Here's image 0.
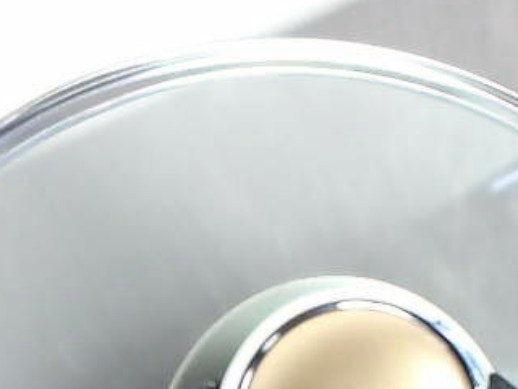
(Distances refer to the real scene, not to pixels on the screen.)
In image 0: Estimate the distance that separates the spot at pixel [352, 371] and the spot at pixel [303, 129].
~61.1 cm.
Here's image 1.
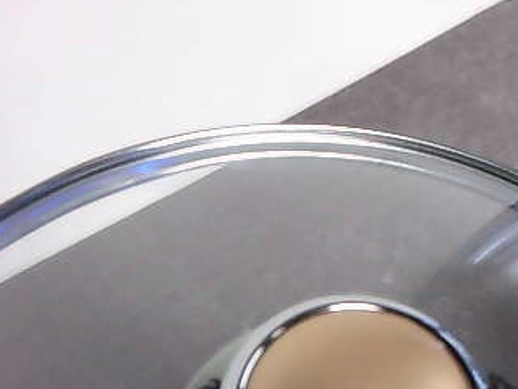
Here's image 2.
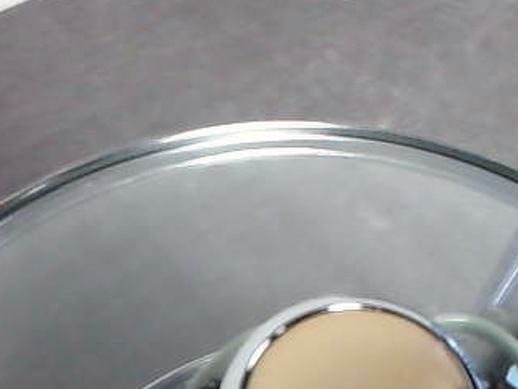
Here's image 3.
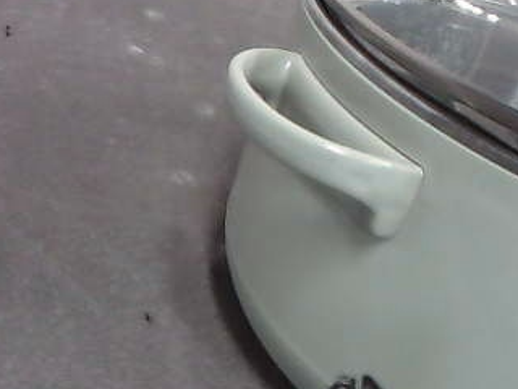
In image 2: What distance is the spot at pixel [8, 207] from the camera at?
~18.2 cm.
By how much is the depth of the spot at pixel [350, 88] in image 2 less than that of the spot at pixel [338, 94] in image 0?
11.7 cm.
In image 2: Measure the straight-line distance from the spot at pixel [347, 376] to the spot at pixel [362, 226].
~41.0 cm.
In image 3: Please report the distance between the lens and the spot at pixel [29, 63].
~45.7 cm.
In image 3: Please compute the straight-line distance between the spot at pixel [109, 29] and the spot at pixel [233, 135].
~13.9 cm.
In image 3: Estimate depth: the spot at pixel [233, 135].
~45.0 cm.
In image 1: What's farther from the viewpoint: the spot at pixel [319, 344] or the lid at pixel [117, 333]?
The lid at pixel [117, 333].
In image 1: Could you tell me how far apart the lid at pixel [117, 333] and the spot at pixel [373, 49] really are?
~53.1 cm.
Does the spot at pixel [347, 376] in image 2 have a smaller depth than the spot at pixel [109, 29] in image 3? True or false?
True.
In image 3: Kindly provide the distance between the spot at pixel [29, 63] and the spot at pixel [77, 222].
~15.3 cm.
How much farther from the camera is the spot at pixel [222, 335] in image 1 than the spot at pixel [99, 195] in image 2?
52.0 cm.
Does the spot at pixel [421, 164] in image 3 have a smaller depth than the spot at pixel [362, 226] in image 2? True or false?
True.
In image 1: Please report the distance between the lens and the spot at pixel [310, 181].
~86.3 cm.
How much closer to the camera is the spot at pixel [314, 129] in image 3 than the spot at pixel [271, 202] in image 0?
42.7 cm.
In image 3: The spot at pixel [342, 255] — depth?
~22.7 cm.
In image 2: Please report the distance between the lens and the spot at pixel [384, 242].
~50.8 cm.
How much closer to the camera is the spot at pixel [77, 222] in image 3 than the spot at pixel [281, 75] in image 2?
28.5 cm.
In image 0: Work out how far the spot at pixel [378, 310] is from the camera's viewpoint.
~11.2 cm.
